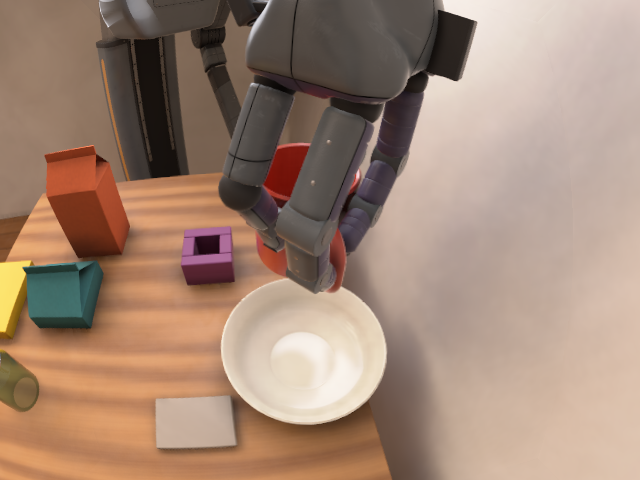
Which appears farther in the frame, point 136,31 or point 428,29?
point 136,31

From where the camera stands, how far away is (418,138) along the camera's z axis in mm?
349

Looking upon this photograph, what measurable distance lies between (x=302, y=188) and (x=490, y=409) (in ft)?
0.88

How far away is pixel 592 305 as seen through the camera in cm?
14.9

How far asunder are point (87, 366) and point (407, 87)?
452 millimetres

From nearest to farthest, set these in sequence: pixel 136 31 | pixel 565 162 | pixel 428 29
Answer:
pixel 428 29 < pixel 565 162 < pixel 136 31

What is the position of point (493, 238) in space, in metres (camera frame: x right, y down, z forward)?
(0.147, -0.001, 0.246)

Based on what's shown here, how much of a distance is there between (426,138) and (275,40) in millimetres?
262

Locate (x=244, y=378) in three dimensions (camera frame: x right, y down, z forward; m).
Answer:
(-0.082, 0.151, 0.323)

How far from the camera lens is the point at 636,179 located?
0.374ft

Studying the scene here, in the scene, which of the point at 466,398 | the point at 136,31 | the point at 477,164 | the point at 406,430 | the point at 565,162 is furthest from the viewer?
the point at 136,31

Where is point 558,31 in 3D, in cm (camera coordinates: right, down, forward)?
(16.0, -14.0, 14.1)

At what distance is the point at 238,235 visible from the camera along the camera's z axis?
0.51m

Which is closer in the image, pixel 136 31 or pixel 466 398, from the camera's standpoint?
pixel 466 398

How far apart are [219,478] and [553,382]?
0.32 m

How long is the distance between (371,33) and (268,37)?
0.04m

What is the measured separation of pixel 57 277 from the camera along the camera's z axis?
329 mm

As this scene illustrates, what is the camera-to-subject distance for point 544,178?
7.29 inches

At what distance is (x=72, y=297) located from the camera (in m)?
0.33

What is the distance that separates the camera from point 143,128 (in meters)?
0.84

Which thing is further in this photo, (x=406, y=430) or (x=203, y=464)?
(x=406, y=430)

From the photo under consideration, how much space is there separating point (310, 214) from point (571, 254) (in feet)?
0.57

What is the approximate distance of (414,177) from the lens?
369 millimetres
